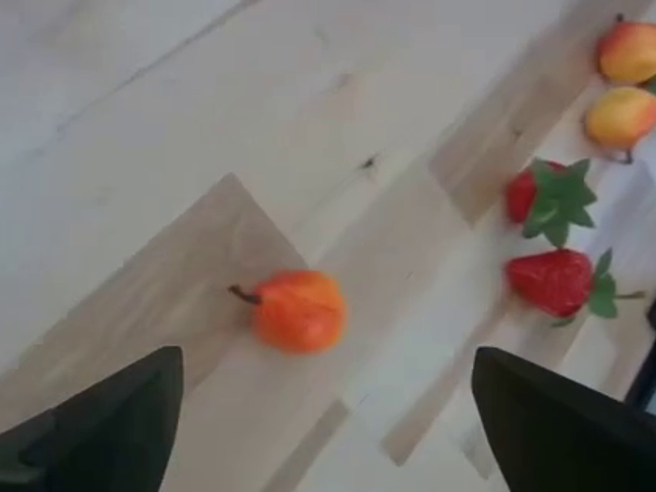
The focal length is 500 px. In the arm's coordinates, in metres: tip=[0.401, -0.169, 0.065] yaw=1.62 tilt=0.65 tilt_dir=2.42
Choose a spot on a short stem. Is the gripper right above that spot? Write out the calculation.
Short stem: pixel (243, 295)
Going straight down, the gripper lands at: (225, 355)
Gap right in the picture ≈ 0.001 m
Gap up in the picture ≈ 0.020 m
Picture right, in the arm's axes = (cos(yaw), sin(yaw)) = (cos(1.62), sin(1.62)) = (-0.049, 0.999)
Picture up, in the arm's axes = (-sin(yaw), cos(yaw)) = (-0.999, -0.049)
Move = gap right × picture right + gap up × picture up = 0.001 × (-0.049, 0.999) + 0.020 × (-0.999, -0.049) = (-0.020, 0.000) m
Target = tip + move = (0.401, -0.169) + (-0.020, 0.000) = (0.381, -0.169) m
Length of the move = √((-0.020)² + 0.000²) = 0.02000 m
Lined up (within 0.02 m)? 0.02000 ≥ 0.02, so no
